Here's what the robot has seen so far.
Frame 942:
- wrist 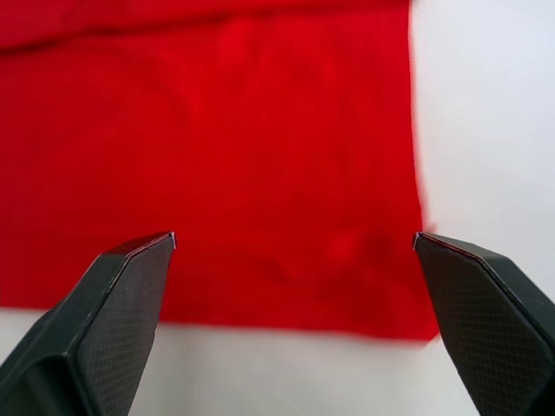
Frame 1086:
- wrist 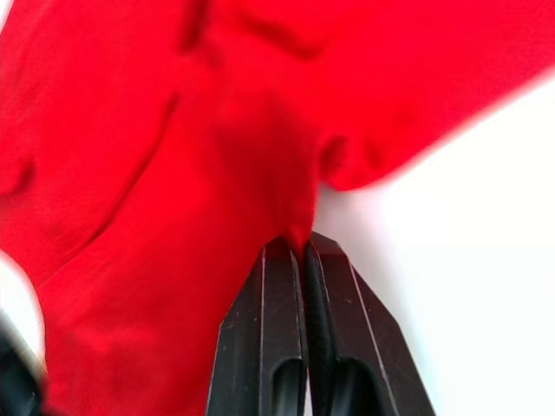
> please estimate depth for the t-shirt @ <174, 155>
12.4cm
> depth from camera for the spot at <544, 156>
8.4cm
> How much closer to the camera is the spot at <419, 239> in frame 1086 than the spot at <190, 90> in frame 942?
10.4cm
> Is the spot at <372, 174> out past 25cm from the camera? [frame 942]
no
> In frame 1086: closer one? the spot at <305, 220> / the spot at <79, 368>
the spot at <305, 220>
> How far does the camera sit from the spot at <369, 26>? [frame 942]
19.9cm
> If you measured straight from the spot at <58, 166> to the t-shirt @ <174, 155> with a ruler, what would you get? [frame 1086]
6.1cm
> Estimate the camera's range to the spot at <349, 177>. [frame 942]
16.1cm
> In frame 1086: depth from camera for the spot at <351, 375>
5.7cm
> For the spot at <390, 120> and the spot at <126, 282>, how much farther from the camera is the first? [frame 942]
10.4cm
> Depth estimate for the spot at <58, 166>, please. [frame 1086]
14.5cm
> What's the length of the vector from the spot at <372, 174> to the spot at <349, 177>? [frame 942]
1.1cm
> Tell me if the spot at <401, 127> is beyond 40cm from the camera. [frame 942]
no
